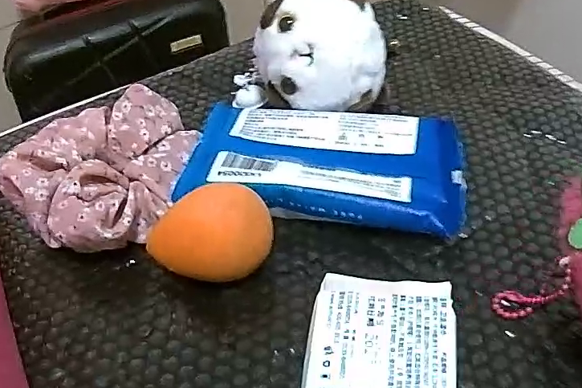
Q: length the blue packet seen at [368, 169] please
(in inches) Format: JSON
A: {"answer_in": 5.1}
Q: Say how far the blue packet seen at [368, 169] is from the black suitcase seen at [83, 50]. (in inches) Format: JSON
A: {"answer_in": 27.1}
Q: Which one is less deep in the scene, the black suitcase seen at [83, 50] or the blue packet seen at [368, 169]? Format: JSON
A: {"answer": "blue packet"}
